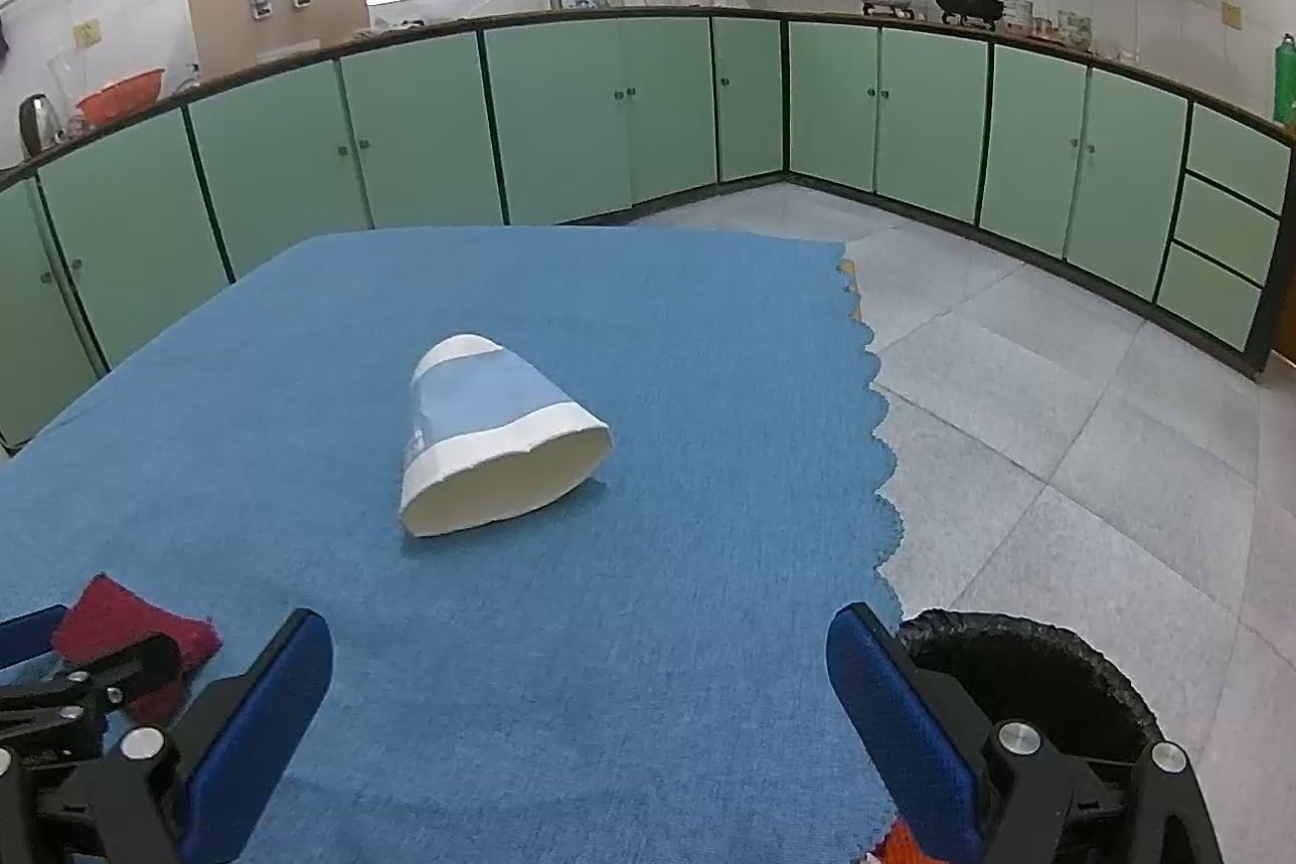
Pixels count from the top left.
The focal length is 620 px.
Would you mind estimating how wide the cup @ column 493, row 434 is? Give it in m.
0.077 meters.
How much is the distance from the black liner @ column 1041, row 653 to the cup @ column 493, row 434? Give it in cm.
44.9 centimeters.
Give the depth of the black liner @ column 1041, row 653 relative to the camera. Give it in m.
0.361 meters.
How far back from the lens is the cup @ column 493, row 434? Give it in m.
0.228 meters.
